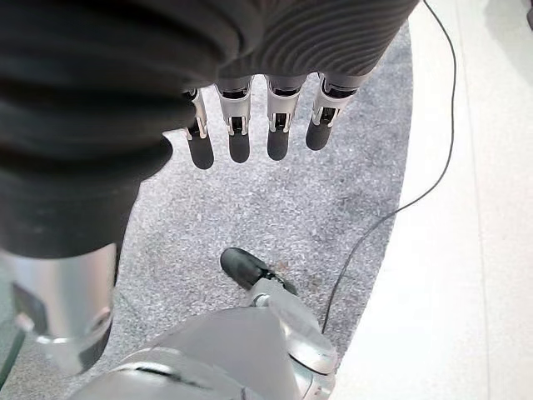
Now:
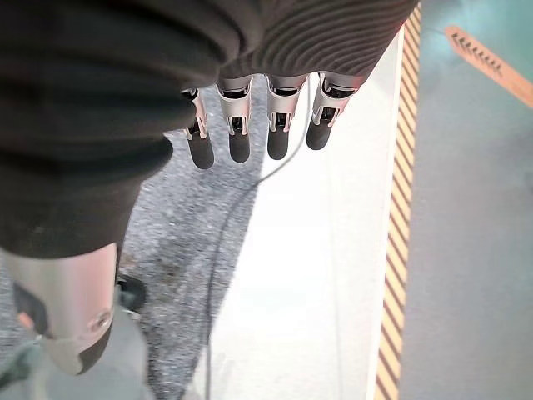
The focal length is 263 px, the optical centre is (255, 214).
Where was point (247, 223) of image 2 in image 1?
[384, 249]
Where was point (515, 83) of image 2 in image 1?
out of view
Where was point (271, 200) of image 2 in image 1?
[409, 228]
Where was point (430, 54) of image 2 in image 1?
out of view
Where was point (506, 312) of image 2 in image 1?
out of view
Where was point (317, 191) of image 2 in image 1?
[464, 222]
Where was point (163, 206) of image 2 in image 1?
[309, 226]
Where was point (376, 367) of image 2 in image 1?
out of view
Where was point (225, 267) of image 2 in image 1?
[361, 287]
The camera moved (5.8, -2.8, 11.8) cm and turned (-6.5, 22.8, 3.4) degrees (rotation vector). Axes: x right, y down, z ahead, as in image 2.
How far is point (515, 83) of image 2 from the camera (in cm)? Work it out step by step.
In image 1: out of view, so can't triangulate
Estimated depth ≈ 120.4 cm
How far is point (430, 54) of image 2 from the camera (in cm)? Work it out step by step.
In image 1: out of view, so can't triangulate
Estimated depth ≈ 103.0 cm
